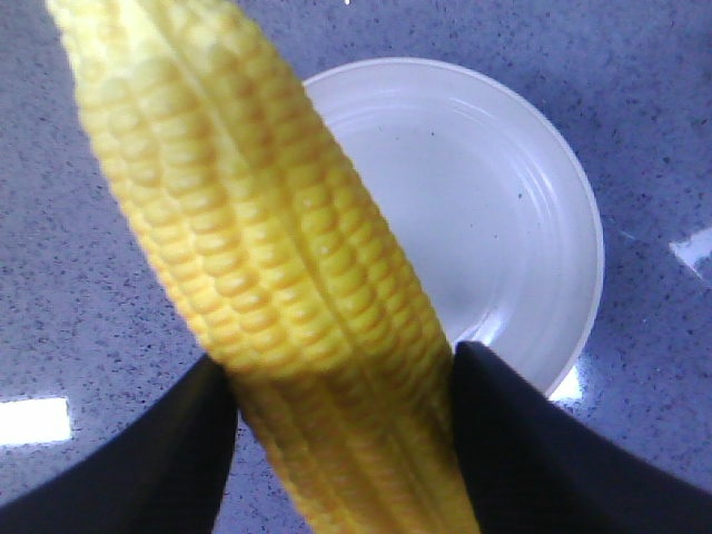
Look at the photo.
**Question:** How far into the scene is the held cob at (256, 224), counting from the camera?
**Answer:** 9.1 centimetres

**Question:** Guess how far the white plate at (501, 224) is from the lens.
**Answer:** 28.4 centimetres

**Question:** Less than 4 centimetres between the lens and the spot at pixel (187, 78)? (Y/N)
**Answer:** N

**Question:** What's the 3D distance the white plate at (501, 224) to the spot at pixel (269, 154)?
**Answer:** 21.4 centimetres

**Question:** depth from camera for the spot at pixel (264, 300)
**Answer:** 9.5 centimetres

